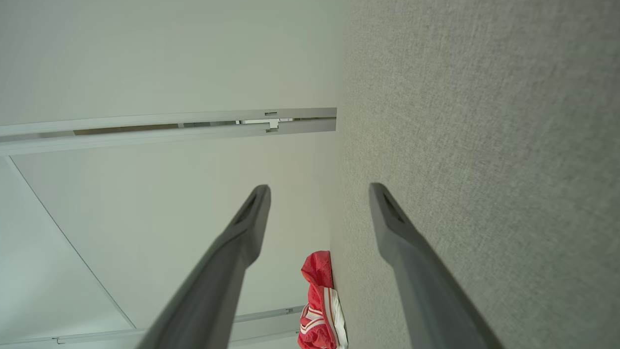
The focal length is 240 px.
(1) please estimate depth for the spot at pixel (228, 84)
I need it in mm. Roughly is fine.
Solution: 673 millimetres
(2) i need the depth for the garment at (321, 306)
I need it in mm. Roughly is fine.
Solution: 495 millimetres
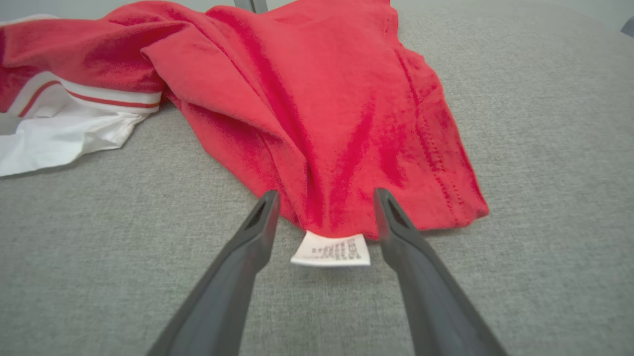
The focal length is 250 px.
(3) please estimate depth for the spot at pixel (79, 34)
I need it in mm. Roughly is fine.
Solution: 170 millimetres
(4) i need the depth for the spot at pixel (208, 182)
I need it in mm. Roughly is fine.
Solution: 151 millimetres
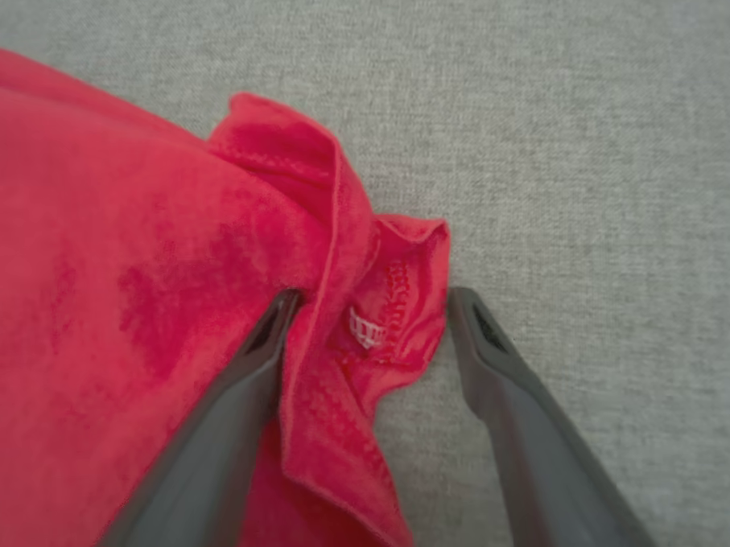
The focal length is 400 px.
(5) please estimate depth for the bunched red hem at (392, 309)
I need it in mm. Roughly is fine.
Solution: 95 millimetres
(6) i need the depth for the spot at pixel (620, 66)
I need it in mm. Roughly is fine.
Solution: 111 millimetres
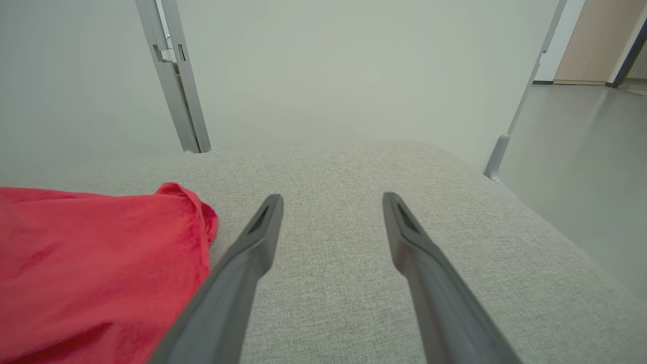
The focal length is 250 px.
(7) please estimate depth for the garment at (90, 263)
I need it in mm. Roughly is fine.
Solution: 185 millimetres
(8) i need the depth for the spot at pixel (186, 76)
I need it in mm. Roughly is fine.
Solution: 599 millimetres
